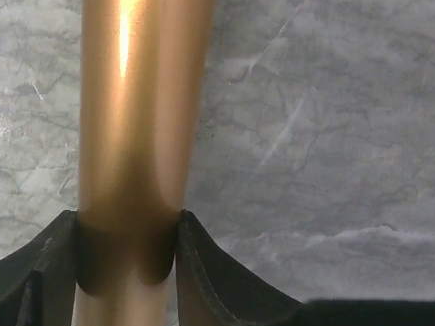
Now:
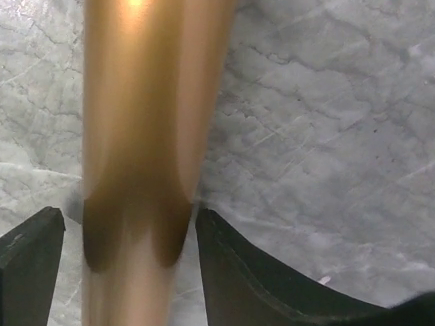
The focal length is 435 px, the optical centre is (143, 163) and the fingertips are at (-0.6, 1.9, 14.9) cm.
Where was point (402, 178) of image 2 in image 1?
[257, 167]
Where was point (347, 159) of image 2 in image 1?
[203, 167]
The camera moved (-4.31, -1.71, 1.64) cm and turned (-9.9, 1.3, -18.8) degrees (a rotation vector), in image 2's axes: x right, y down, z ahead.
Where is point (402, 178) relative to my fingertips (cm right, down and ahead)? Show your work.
Match in image 1: (257, 167)
Lens distortion: small
Corrected for the turn = (257, 167) rotated by (9.9, -1.3, 18.8) degrees = (252, 128)
Shift in x = 252 - 402 = -150 px
Pixels from centre = 252 - 143 = 109 px
Depth = (focal length * move right - pixels from centre * move ahead) / shift = (435 * (-4.31) - 109 * 1.64) / (-150) = (-1874.85 - 178.76) / (-150) = -2053.61 / (-150) = 13.7 cm
Right of the camera = (x - centre x) * depth / focal length = (402 - 143) * 13.7 / 435 = 8.2 cm
Down from the camera = (y - centre y) * depth / focal length = (178 - 163) * 13.7 / 435 = 0.5 cm
From the fingertips = (right, down, depth) - fingertips = (8.2, 0.5, 13.7) - (-0.6, 1.9, 14.9) = (8.8, -1.4, -1.2) cm
Would closing now pinch that exact spot? no
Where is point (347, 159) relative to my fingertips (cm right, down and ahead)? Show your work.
Match in image 1: (203, 167)
Lens distortion: small
Corrected for the turn = (203, 167) rotated by (9.9, -1.3, 18.8) degrees = (201, 110)
Shift in x = 201 - 347 = -146 px
Pixels from centre = 201 - 143 = 58 px
Depth = (focal length * move right - pixels from centre * move ahead) / shift = (435 * (-4.31) - 58 * 1.64) / (-146) = (-1874.85 - 95.12) / (-146) = -1969.97 / (-146) = 13.5 cm
Right of the camera = (x - centre x) * depth / focal length = (347 - 143) * 13.5 / 435 = 6.3 cm
Down from the camera = (y - centre y) * depth / focal length = (159 - 163) * 13.5 / 435 = -0.1 cm
From the fingertips = (right, down, depth) - fingertips = (6.3, -0.1, 13.5) - (-0.6, 1.9, 14.9) = (6.9, -2.0, -1.4) cm
Would closing now pinch that exact spot? no
